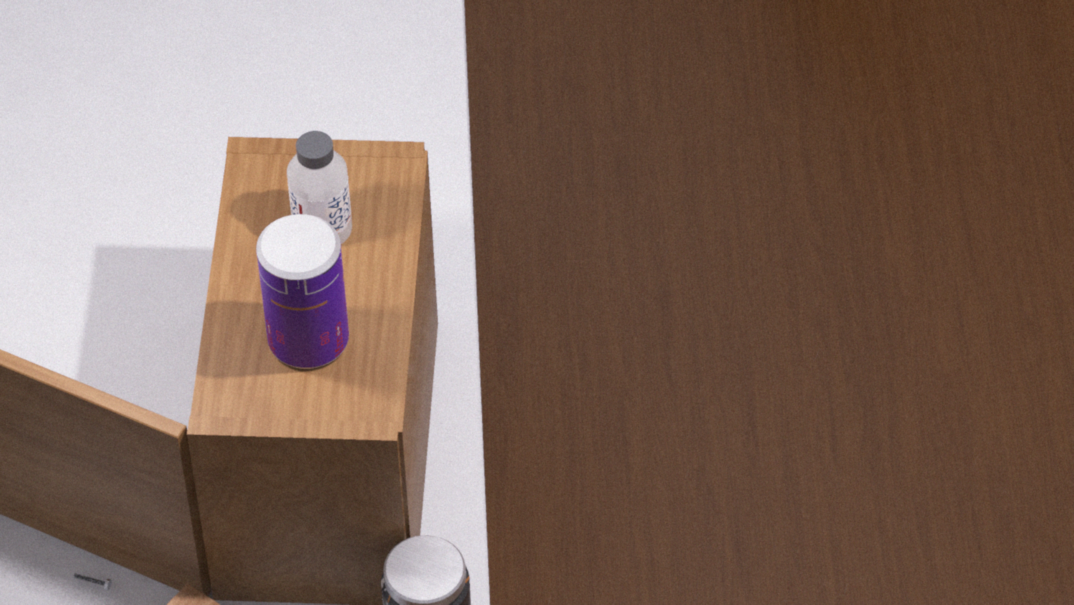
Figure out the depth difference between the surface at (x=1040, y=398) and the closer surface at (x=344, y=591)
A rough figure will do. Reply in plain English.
The difference in camera distance, the surface at (x=1040, y=398) minus the surface at (x=344, y=591), is 128 cm.
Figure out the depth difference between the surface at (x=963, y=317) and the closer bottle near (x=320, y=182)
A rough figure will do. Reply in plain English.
The difference in camera distance, the surface at (x=963, y=317) minus the bottle near (x=320, y=182), is 147 cm.
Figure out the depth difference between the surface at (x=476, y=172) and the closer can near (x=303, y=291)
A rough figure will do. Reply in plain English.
The difference in camera distance, the surface at (x=476, y=172) minus the can near (x=303, y=291), is 173 cm.
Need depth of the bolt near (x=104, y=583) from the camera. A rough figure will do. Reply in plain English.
The bolt near (x=104, y=583) is at a depth of 294 cm.
